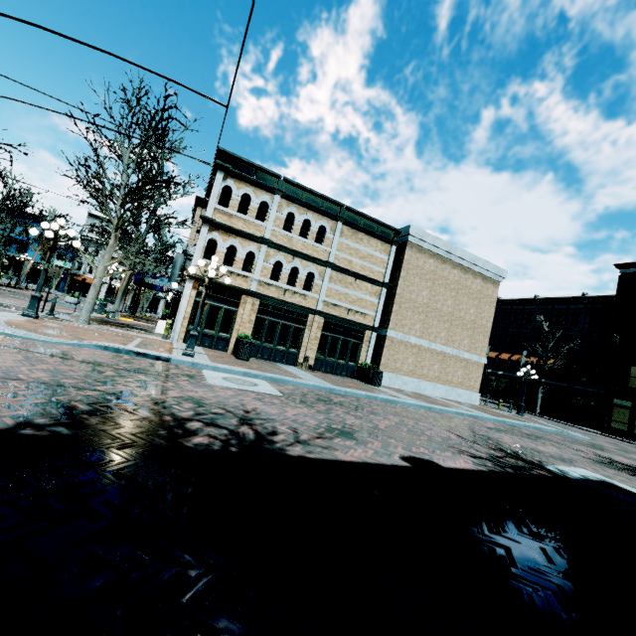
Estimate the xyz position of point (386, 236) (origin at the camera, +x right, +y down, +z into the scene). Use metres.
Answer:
(4.28, -5.16, 20.00)

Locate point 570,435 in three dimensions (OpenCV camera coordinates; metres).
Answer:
(14.44, 6.72, 18.16)

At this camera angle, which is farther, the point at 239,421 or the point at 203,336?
the point at 203,336

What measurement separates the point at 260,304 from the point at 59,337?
906 centimetres

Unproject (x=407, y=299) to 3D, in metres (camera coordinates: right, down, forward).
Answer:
(5.90, -1.21, 20.88)

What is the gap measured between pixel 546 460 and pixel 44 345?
13.4 metres

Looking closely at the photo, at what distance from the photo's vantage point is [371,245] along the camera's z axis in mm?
19594

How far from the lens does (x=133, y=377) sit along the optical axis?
6.77 meters

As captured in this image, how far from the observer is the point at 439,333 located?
22047mm

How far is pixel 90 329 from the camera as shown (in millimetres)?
12258

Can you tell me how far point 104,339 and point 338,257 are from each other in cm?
1237

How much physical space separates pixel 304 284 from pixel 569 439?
1575 cm

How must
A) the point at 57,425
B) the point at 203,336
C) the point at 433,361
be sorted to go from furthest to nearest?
the point at 433,361 → the point at 203,336 → the point at 57,425

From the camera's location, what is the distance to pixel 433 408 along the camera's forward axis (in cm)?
1409

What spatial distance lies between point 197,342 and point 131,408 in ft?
37.6

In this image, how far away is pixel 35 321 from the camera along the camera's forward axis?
10.8 meters

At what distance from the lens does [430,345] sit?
21609 millimetres

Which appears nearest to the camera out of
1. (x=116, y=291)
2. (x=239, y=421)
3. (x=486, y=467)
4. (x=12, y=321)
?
(x=239, y=421)

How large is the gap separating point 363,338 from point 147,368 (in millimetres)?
13565

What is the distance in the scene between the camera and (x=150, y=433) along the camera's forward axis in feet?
13.1

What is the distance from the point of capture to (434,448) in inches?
274

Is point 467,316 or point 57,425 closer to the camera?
point 57,425

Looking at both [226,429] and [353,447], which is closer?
[226,429]
